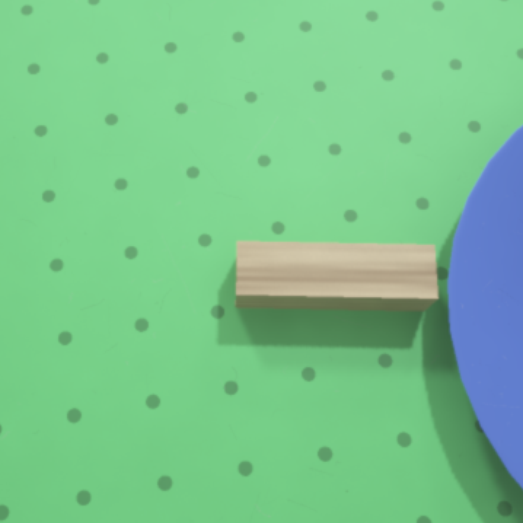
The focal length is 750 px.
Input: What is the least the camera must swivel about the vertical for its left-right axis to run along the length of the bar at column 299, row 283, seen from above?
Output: 0°
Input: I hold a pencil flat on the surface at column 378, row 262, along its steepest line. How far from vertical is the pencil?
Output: 90°
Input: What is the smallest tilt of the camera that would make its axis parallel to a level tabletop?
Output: 73°
